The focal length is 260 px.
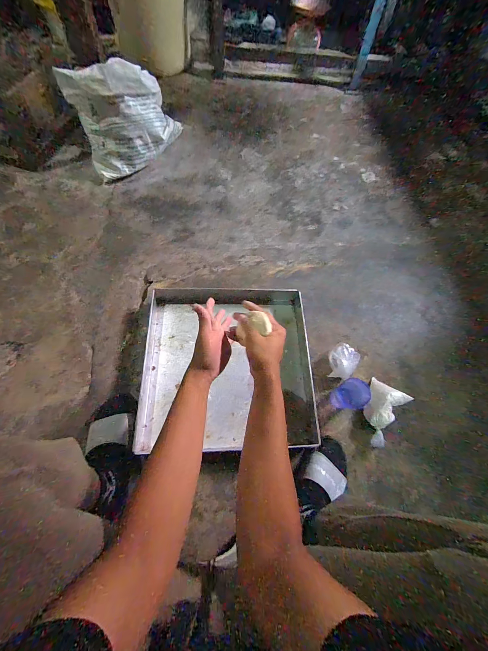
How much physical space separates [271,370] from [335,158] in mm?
1140

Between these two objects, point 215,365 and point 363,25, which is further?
point 363,25

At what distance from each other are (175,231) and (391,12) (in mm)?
1380

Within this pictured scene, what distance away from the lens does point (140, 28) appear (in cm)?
116.6

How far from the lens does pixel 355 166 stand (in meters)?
1.19

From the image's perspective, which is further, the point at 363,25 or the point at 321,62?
the point at 321,62

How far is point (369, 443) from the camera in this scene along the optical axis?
2.203 ft

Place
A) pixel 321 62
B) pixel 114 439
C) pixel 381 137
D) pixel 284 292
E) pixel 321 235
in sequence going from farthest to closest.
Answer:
pixel 321 62 > pixel 381 137 > pixel 321 235 > pixel 284 292 > pixel 114 439

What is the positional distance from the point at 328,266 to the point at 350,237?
0.560 ft

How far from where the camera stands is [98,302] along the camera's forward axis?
81.0 cm

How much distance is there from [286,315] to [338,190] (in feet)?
2.15

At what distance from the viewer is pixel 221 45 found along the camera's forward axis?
1.32m

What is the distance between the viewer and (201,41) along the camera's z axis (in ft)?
4.27

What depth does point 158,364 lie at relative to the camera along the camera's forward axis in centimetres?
74.4

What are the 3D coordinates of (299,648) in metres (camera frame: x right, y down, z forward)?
(0.059, 0.347, 0.277)

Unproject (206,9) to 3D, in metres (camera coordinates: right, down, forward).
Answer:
(-0.178, -1.514, 1.237)

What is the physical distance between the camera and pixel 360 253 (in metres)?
0.96

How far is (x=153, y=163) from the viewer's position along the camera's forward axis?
39.85 inches

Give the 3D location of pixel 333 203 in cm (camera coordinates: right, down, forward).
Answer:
(36.6, -49.7, 105.6)

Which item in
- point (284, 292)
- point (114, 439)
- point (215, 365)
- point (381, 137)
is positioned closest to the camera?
point (215, 365)

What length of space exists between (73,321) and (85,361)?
13.7 cm

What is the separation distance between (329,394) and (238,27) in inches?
72.19

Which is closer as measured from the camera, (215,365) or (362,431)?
(215,365)
